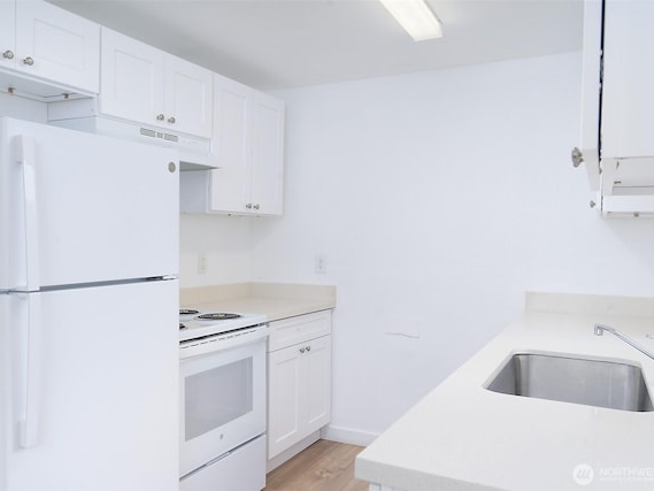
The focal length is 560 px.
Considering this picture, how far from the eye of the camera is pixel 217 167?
290 centimetres

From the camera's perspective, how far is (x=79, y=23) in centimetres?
213

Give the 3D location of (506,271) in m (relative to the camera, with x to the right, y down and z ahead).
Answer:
(1.00, 0.15, 3.15)

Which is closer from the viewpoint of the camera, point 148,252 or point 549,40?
point 148,252

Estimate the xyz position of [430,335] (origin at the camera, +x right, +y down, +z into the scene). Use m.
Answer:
(0.61, 0.53, 3.32)

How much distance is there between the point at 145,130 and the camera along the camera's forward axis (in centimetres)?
247

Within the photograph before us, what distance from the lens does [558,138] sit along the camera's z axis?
3.04 meters

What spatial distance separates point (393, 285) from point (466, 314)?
18.0 inches

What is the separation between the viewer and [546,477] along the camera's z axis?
35.9 inches

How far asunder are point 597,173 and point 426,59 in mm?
2087

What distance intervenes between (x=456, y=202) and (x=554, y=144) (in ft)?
1.96

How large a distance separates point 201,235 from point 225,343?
3.53 ft

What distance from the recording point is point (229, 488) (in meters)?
2.52

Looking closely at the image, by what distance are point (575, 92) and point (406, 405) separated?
199 cm

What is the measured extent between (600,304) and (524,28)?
1436 mm

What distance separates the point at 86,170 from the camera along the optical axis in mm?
1745

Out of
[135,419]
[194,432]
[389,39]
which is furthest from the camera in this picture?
[389,39]

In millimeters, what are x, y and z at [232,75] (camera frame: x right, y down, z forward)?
(-576, -1038, 3408)

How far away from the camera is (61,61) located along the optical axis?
2.07 meters

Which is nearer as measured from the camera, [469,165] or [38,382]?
[38,382]

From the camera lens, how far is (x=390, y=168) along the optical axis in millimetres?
3445

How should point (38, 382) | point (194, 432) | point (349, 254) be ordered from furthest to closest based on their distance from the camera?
point (349, 254) > point (194, 432) > point (38, 382)

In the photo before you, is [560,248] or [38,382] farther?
[560,248]
